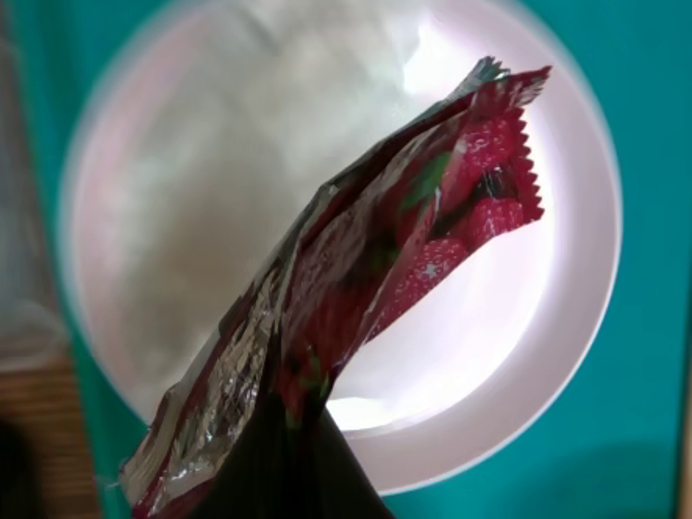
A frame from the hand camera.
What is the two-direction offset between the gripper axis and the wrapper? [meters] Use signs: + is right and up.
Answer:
(0.027, 0.040)
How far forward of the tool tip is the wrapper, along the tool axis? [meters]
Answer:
0.014
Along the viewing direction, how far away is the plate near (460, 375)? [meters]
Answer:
0.204
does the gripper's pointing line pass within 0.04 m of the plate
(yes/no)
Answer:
No
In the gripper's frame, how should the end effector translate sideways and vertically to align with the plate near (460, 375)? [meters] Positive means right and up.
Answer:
(0.067, -0.067)
